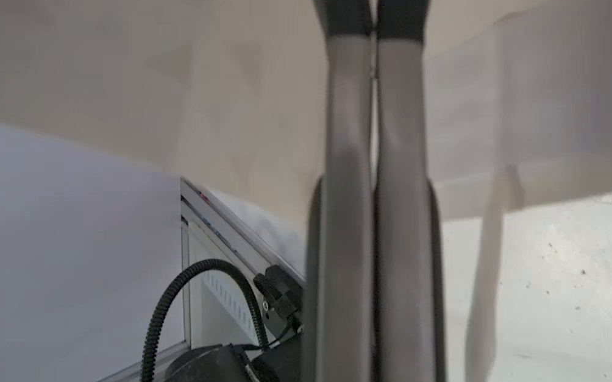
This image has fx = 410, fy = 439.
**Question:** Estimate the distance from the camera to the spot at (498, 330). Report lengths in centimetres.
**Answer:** 22.6 cm

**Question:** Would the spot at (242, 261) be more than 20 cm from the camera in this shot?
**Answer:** Yes

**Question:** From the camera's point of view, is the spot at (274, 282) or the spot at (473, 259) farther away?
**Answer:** The spot at (274, 282)

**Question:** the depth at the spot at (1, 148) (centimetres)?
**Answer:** 44.5 cm

